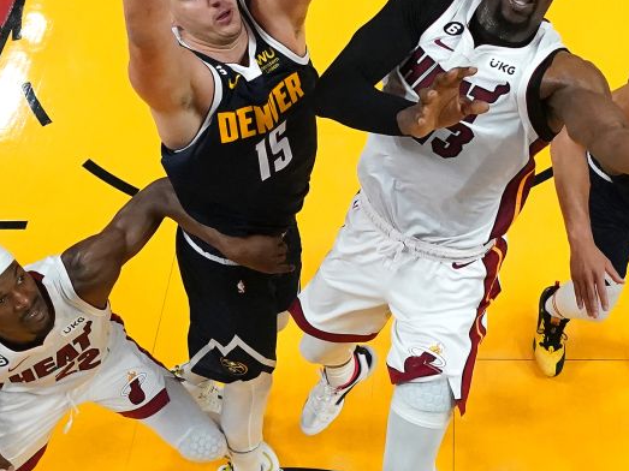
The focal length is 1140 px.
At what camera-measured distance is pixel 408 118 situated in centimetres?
319

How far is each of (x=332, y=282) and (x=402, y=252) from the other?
27cm

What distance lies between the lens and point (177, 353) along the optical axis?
4663 millimetres

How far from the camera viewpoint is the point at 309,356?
4.09 metres

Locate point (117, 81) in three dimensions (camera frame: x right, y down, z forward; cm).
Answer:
(-103, -81, 591)

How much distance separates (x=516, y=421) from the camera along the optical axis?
4432 mm

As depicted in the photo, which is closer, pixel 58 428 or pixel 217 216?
pixel 217 216

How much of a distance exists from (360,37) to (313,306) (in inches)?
37.5

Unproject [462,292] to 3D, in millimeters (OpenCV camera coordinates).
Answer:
(457, 179, 3630)

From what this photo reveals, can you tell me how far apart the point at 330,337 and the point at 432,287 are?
491mm

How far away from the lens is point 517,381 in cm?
456

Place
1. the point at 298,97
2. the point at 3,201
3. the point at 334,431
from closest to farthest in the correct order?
the point at 298,97 < the point at 334,431 < the point at 3,201

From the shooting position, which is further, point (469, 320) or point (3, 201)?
point (3, 201)

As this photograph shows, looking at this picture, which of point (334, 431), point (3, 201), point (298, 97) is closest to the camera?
point (298, 97)

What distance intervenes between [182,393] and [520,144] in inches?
54.0

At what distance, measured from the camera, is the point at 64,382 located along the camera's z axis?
3532mm

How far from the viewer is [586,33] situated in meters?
6.01

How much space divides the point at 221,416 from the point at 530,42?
157 centimetres

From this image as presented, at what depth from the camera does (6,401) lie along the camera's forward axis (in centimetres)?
351

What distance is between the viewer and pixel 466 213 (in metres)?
3.60

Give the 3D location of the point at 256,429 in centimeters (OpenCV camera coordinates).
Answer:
(-20, 66, 388)

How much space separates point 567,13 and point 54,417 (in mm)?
3748

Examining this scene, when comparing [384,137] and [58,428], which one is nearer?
[384,137]
